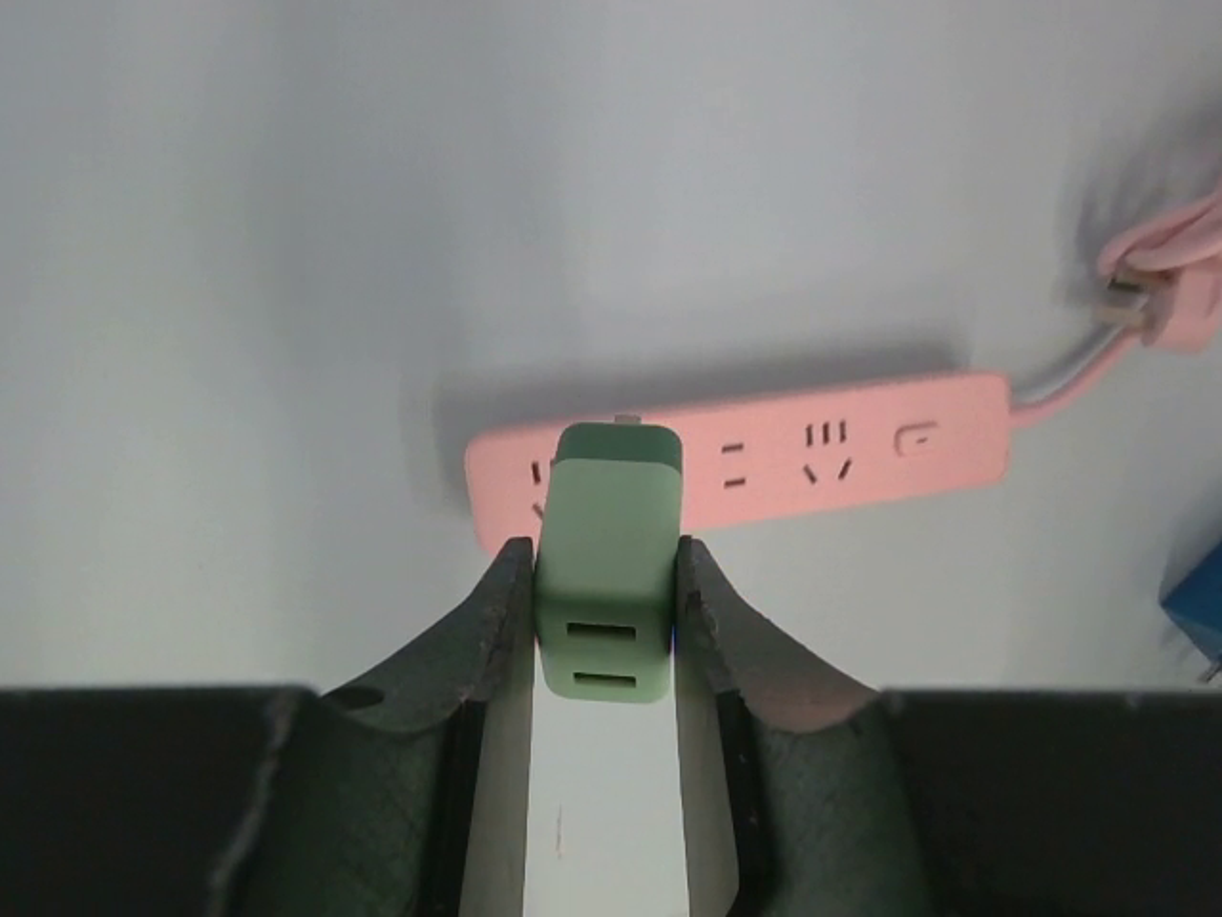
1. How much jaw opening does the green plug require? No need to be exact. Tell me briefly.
Around 2 centimetres across.
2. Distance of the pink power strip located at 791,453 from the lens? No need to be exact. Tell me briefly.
Estimated at 27 centimetres.
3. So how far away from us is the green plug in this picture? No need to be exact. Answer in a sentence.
I'd estimate 13 centimetres.
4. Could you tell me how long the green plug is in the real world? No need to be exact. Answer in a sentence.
That's around 5 centimetres.
